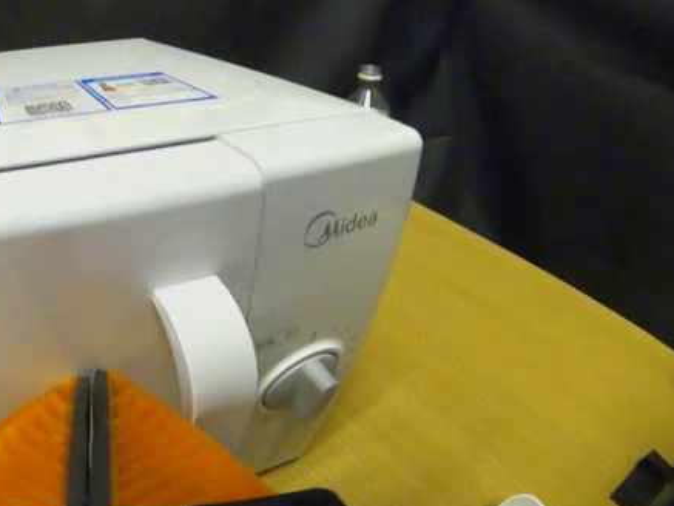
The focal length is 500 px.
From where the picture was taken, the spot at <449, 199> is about 37in away.
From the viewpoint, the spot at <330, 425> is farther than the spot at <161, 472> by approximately 9in.
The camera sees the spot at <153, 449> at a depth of 4in.
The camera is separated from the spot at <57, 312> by 4in.
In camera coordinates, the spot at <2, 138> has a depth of 5in.
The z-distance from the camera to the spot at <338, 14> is 23in.
